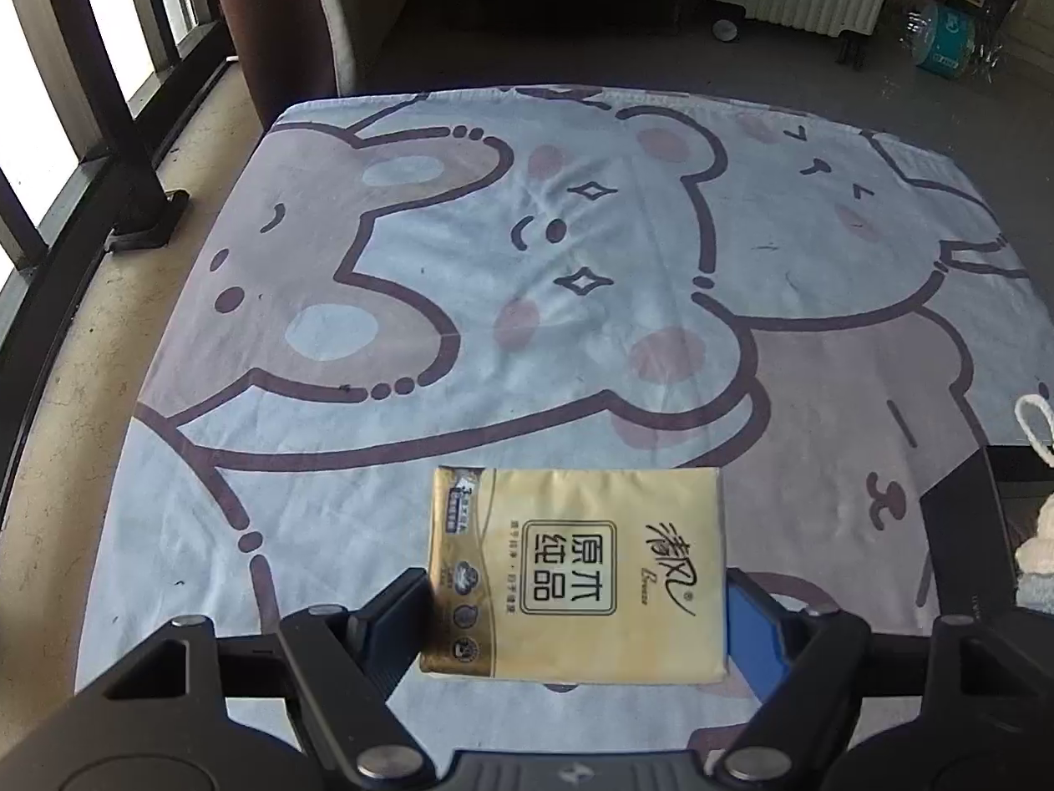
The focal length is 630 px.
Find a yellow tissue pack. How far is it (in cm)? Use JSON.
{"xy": [559, 575], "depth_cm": 13.8}
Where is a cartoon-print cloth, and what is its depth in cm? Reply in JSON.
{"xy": [526, 276], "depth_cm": 40.5}
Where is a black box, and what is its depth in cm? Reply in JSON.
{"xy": [981, 510], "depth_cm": 27.8}
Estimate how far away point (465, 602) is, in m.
0.138
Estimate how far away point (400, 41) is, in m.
0.911
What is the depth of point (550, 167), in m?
0.468
